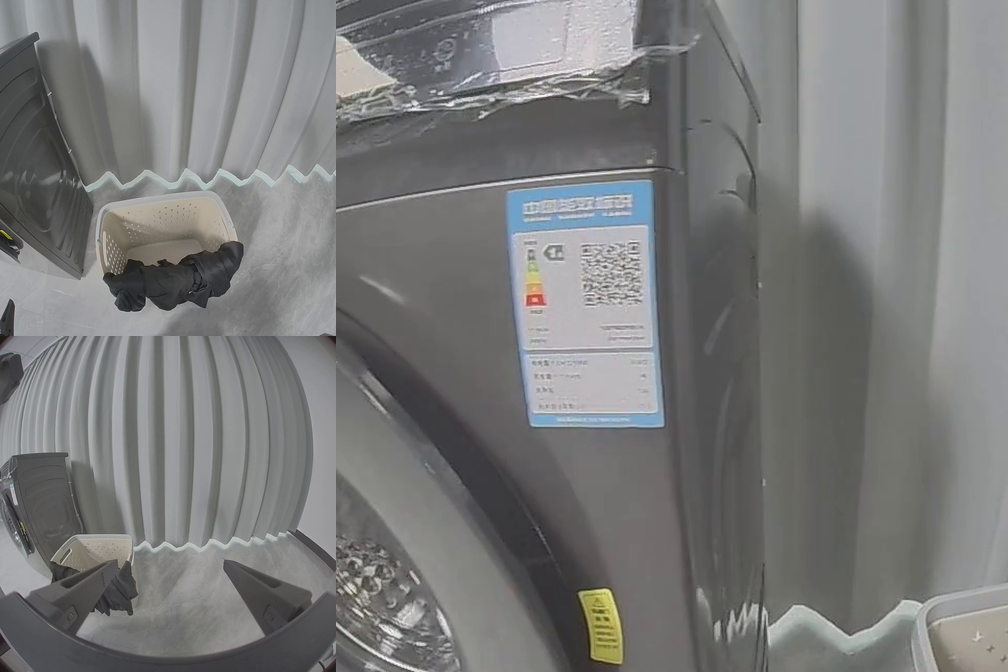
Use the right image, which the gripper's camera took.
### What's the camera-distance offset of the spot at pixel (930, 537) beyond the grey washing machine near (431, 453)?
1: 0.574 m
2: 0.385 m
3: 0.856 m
1

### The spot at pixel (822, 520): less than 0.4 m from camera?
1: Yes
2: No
2

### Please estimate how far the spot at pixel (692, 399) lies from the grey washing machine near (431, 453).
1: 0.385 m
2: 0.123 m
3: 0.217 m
2

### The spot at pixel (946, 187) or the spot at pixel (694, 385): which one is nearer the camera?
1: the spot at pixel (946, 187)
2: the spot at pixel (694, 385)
2

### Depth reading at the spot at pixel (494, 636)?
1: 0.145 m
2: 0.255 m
2

